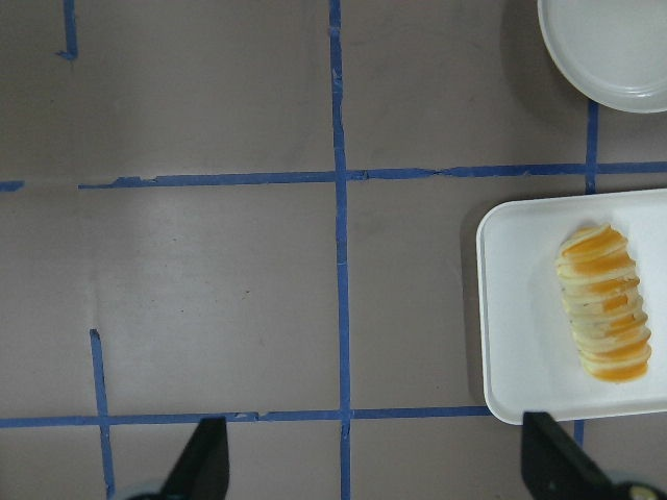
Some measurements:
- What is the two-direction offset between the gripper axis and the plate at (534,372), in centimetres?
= right: 18.1, down: 9.4
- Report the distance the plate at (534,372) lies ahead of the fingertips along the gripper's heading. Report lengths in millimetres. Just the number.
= 310
